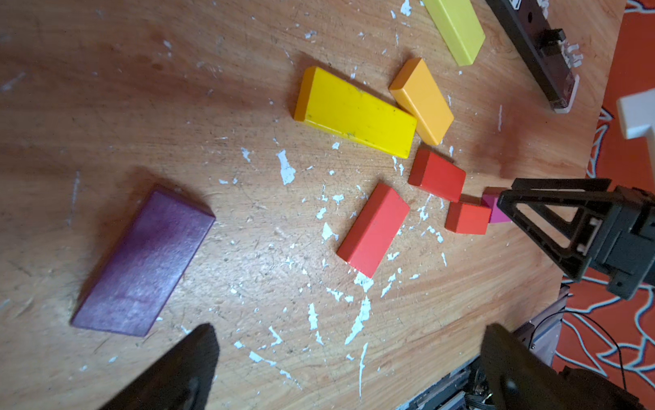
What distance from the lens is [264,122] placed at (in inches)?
6.00

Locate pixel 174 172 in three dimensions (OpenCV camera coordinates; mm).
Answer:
(-73, -15, 137)

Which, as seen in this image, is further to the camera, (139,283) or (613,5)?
(613,5)

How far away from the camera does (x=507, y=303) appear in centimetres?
39.9

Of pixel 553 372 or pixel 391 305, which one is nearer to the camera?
pixel 553 372

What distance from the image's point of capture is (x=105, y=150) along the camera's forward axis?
12.2cm

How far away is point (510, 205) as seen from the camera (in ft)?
0.831

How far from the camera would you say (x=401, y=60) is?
0.627ft

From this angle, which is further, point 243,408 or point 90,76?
point 243,408

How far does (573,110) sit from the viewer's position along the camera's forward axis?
391 mm

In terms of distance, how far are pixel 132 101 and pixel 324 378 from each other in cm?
21.4

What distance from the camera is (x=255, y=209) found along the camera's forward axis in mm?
162

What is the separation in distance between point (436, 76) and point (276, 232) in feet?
0.570

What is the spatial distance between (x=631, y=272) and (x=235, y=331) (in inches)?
11.01

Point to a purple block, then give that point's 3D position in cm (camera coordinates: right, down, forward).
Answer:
[144, 262], at (-7.9, 2.3, 12.7)

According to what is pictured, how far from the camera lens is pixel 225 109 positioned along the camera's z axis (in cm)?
14.1

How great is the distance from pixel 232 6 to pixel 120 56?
5.4 cm

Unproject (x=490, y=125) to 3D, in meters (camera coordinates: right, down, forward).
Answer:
(0.175, -0.079, 0.273)
